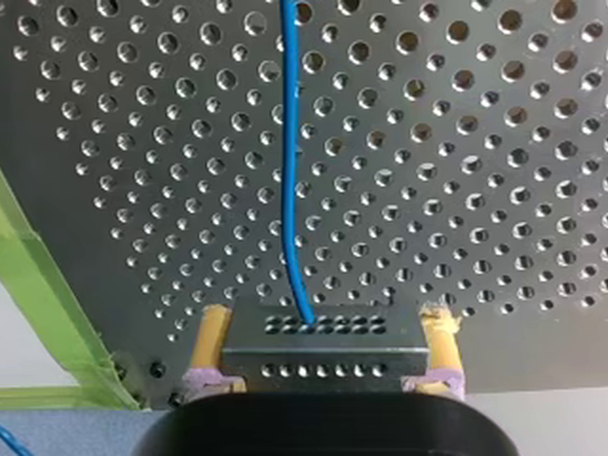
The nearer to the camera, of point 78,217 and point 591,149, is point 591,149.
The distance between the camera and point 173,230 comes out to 31.0 centimetres.
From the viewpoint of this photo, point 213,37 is 24.8 centimetres away.
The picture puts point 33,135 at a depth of 29.0 centimetres.
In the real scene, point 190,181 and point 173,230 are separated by 3.4 centimetres, point to point.
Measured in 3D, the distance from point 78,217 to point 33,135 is 4.9 centimetres.
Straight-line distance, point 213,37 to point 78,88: 7.3 centimetres.
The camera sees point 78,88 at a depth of 27.3 centimetres.
